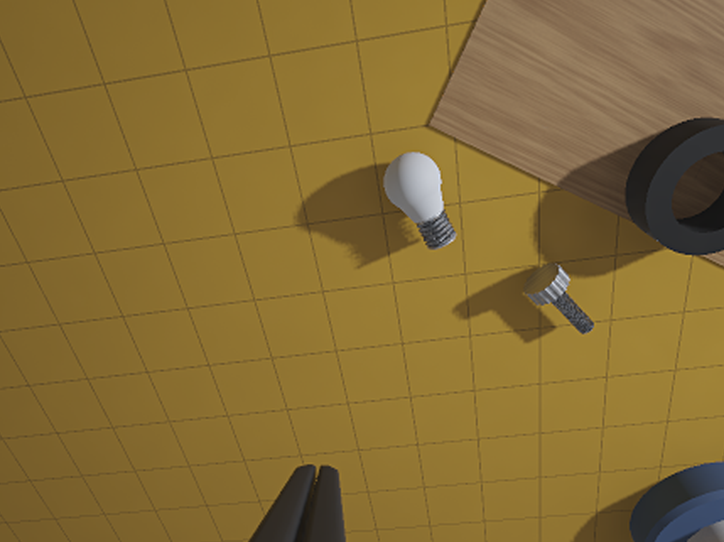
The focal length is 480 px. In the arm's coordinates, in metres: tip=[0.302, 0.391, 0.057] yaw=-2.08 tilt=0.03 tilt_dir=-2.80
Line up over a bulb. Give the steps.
Bulb: pixel (419, 196)
Where the gripper would land: (357, 258)
Offset right in the image: about 0.026 m
Offset up in the image: about 0.035 m
Image right, in the arm's axes = (cos(yaw), sin(yaw)) = (cos(-2.08), sin(-2.08)) = (-0.487, -0.873)
Image up, in the arm's axes = (-sin(yaw), cos(yaw)) = (0.873, -0.487)
Move = offset right * image right + offset up * image up = 0.026 * (-0.487, -0.873) + 0.035 * (0.873, -0.487) = (0.018, -0.040) m
Target = tip + move = (0.302, 0.391) + (0.018, -0.040) = (0.320, 0.351) m
Distance to move = sqrt(0.018^2 + (-0.040)^2) = 0.044 m
Lined up to begin with (within 0.02 m)? 0.044 >= 0.02, so no
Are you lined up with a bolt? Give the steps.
Bolt: pixel (552, 289)
Where the gripper would land: (357, 258)
Offset right in the image: about 0.086 m
Offset up in the image: about -0.006 m
Image right, in the arm's axes = (cos(yaw), sin(yaw)) = (cos(-2.08), sin(-2.08)) = (-0.487, -0.873)
Image up, in the arm's axes = (-sin(yaw), cos(yaw)) = (0.873, -0.487)
Move = offset right * image right + offset up * image up = 0.086 * (-0.487, -0.873) + (-0.006) * (0.873, -0.487) = (-0.047, -0.072) m
Target = tip + move = (0.302, 0.391) + (-0.047, -0.072) = (0.255, 0.319) m
Distance to move = sqrt((-0.047)^2 + (-0.072)^2) = 0.086 m
Lined up (within 0.02 m)? 0.086 >= 0.02, so no
